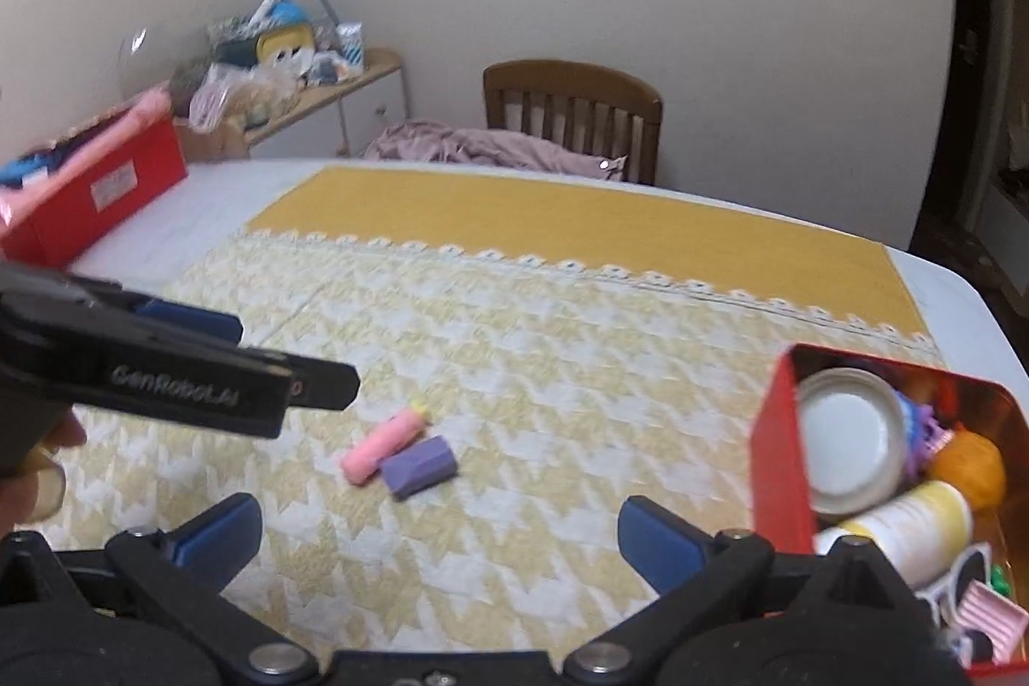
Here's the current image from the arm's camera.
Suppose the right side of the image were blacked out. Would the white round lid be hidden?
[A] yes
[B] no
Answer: A
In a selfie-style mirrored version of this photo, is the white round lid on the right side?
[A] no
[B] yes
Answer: A
